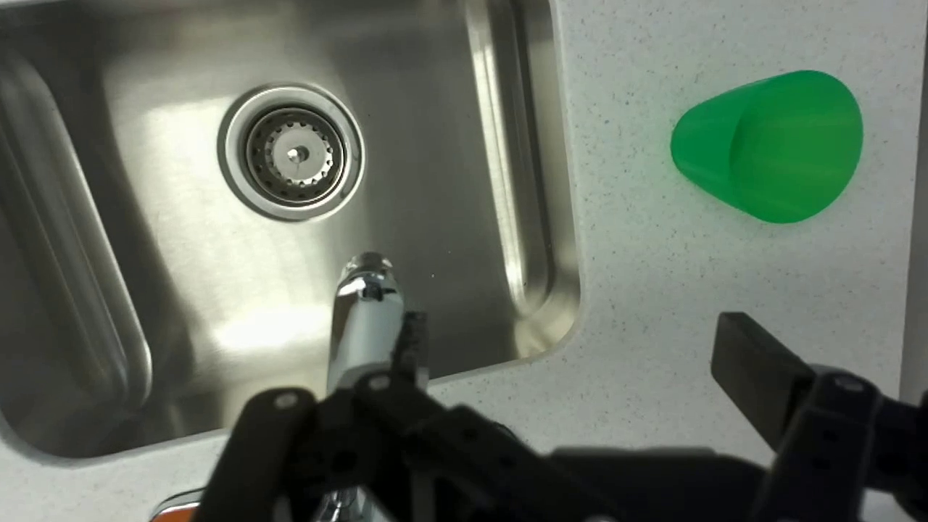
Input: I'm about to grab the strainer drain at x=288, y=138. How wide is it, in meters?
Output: Approx. 0.12 meters.
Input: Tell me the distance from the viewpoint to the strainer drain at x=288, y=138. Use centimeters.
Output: Approx. 47 centimeters.
